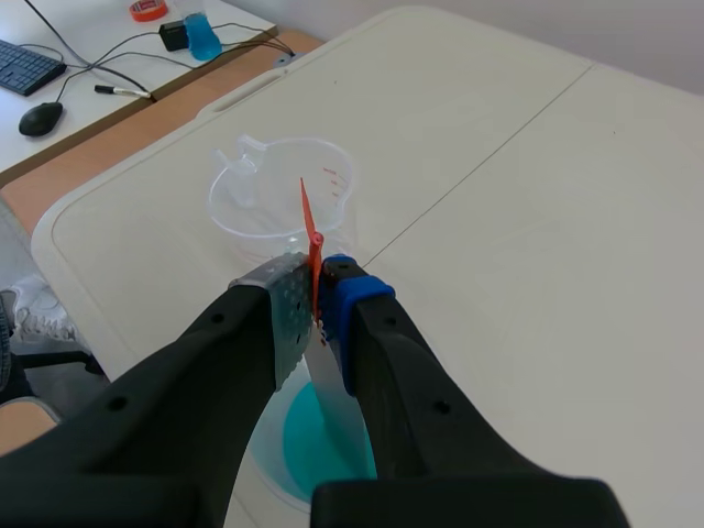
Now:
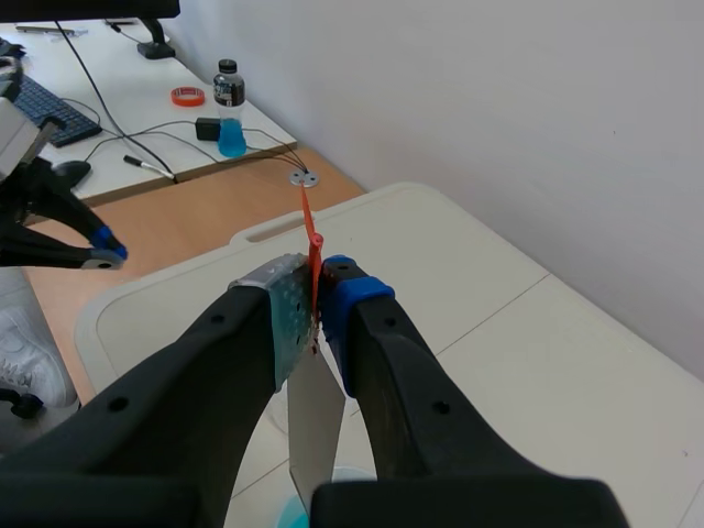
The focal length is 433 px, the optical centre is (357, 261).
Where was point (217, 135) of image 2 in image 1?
[186, 39]
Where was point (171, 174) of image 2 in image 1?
[146, 93]
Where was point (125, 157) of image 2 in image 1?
[96, 88]
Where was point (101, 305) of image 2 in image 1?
[56, 212]
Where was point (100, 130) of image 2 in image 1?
[65, 67]
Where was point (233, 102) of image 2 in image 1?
out of view
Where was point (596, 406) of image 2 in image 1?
[681, 200]
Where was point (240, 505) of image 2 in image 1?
hidden
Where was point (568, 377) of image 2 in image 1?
[636, 174]
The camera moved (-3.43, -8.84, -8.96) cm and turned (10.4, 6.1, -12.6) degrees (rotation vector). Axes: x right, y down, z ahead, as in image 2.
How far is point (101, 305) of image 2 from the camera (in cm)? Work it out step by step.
Match in image 1: (56, 212)
Lens distortion: small
With the camera's turn undone = (56, 212) rotated by (-10.4, -6.1, 12.6) degrees = (0, 216)
Shift in x = 0 − 101 = -101 px
Pixels from centre = 0 − 357 = -357 px
Depth = (focal length × move right − pixels from centre × move ahead) / shift = (433 × (-3.43) − (-357) × (-8.96)) / (-101) = (-1485.19 − 3198.72) / (-101) = -4683.91 / (-101) = 46.4 cm
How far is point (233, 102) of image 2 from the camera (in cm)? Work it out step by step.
Match in image 1: out of view, so can't triangulate
Depth by eye ≈ 99.3 cm
